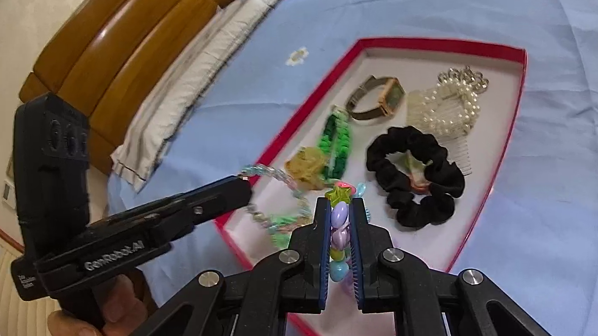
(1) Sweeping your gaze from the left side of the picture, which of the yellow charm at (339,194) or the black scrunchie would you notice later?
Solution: the black scrunchie
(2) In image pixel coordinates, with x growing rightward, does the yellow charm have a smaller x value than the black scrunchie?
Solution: yes
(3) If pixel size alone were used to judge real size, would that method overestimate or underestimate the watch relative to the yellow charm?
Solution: underestimate
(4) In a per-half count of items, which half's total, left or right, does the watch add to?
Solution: right
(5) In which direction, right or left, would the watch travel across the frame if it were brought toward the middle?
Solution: left
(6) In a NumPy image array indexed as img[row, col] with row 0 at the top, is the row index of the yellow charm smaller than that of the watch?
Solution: no
